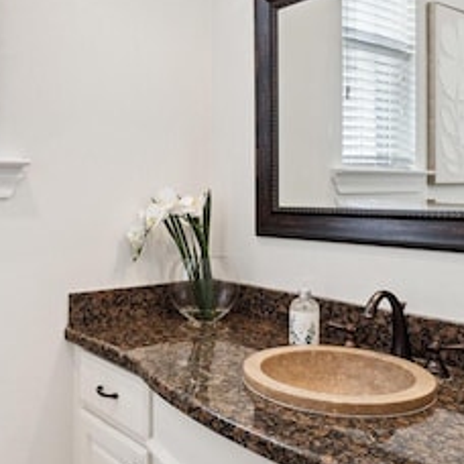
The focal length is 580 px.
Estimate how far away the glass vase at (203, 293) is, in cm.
187.9
